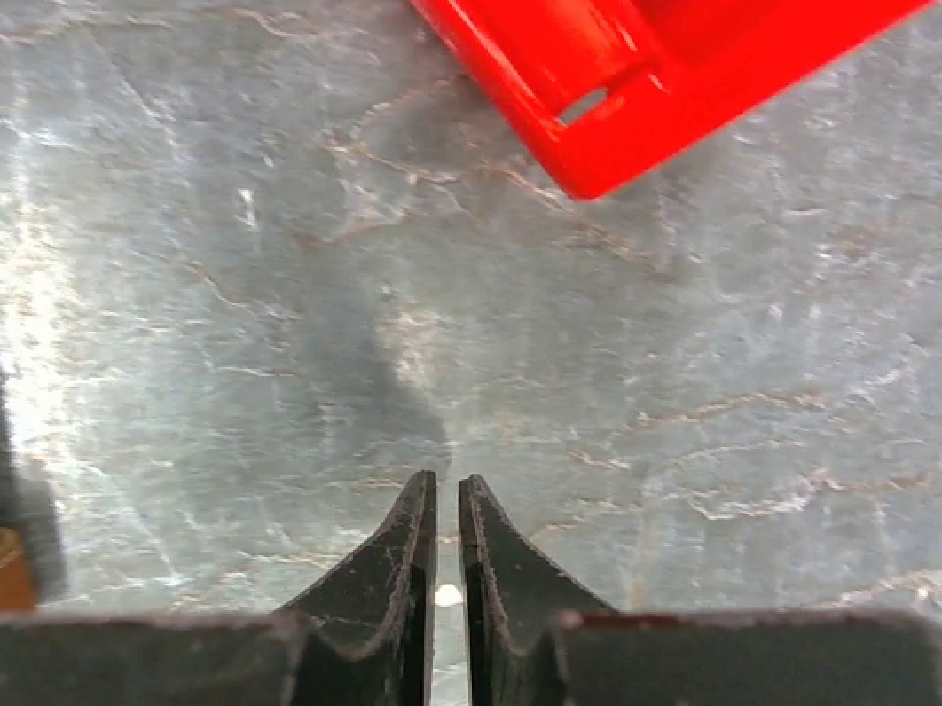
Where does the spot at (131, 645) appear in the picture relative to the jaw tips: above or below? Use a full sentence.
In the picture, the spot at (131, 645) is below the jaw tips.
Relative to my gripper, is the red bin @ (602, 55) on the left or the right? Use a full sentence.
To reach the red bin @ (602, 55), the hand has to go right.
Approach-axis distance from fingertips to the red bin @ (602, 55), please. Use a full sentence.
The forward offset of the red bin @ (602, 55) from the gripper's fingertips along the gripper's pointing direction is 0.036 meters.
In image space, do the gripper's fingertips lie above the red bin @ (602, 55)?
No.
